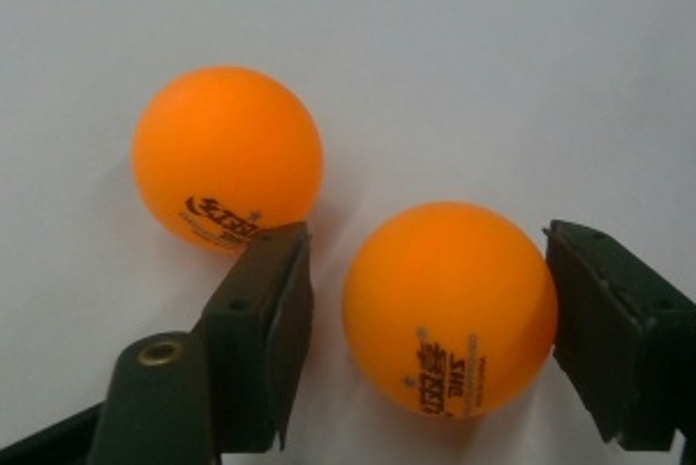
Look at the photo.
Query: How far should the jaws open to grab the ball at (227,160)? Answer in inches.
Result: 1.5 inches
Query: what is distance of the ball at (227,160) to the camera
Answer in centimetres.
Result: 9.4 centimetres
